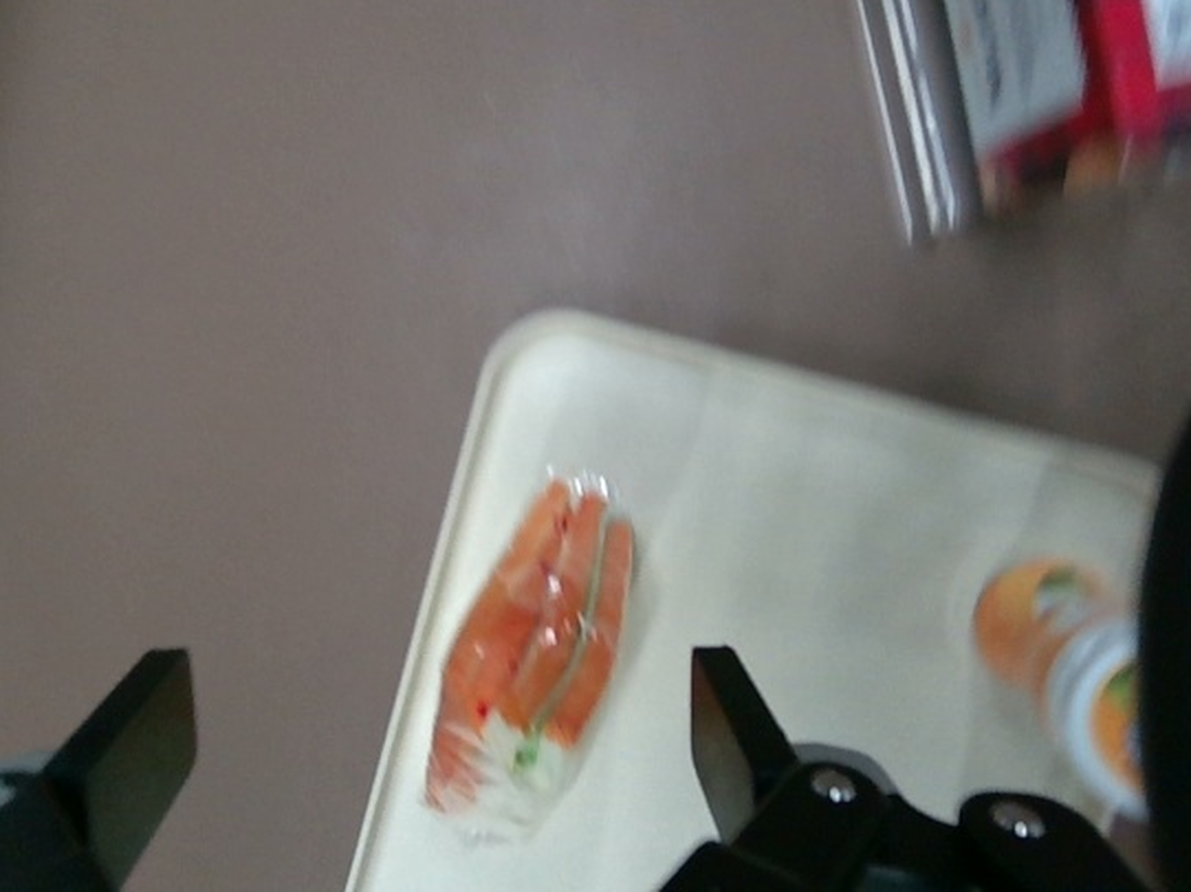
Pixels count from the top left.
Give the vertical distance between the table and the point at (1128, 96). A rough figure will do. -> Its height is 114 mm.
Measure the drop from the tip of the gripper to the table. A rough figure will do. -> The tips are 198 mm up.
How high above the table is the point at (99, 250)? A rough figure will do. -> Its height is 0 mm.
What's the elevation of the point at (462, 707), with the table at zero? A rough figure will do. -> Its height is 23 mm.
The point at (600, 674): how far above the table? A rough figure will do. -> It's 15 mm up.
